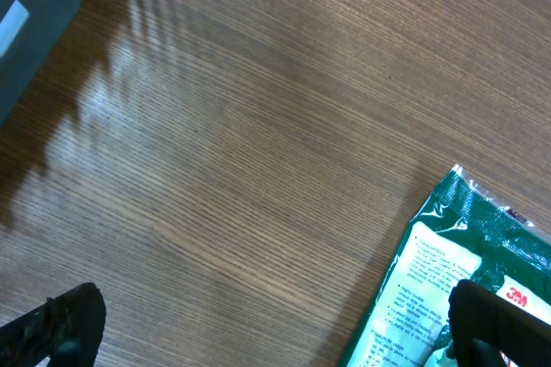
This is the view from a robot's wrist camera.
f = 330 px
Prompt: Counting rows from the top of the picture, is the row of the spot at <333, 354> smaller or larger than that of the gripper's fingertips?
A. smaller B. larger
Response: B

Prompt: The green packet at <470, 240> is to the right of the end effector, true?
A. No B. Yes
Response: B

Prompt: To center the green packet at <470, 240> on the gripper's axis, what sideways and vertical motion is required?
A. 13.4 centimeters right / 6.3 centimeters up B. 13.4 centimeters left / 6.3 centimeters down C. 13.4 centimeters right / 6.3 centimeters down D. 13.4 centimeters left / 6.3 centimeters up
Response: C

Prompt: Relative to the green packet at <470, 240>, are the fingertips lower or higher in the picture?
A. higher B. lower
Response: B

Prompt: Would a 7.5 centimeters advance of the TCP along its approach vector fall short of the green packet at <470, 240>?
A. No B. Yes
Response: B

